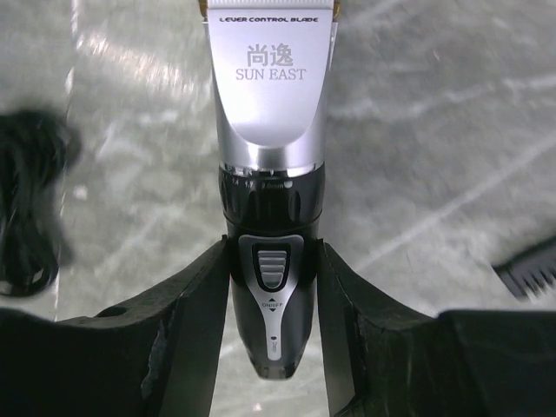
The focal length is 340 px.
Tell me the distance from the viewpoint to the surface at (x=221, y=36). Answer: 10.1 cm.
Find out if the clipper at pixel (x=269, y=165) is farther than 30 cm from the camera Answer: No.
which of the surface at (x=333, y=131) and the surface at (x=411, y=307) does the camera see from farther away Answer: The surface at (x=411, y=307).
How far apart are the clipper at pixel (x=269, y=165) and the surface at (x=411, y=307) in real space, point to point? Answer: 16.5 cm.
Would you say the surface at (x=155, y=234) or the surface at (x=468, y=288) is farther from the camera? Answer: The surface at (x=468, y=288).
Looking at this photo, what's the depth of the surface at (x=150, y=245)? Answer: 19.2 cm.
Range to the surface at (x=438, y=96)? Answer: 14.5 cm.
